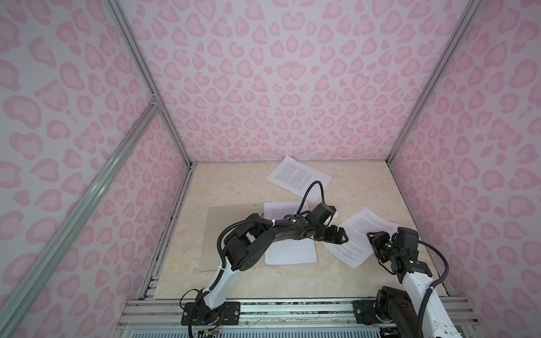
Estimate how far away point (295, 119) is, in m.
1.063
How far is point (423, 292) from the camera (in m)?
0.513
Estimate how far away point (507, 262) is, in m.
0.644
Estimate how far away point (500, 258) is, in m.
0.663
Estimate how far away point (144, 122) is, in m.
0.834
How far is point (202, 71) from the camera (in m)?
0.889
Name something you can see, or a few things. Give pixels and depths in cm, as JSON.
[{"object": "white text sheet", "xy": [287, 175], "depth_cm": 117.1}, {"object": "aluminium diagonal brace", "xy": [72, 220], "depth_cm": 55.2}]
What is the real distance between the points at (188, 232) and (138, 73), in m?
0.690
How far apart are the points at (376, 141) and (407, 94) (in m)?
0.278
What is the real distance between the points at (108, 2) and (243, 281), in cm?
106.2
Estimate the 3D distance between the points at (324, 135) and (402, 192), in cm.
52.8
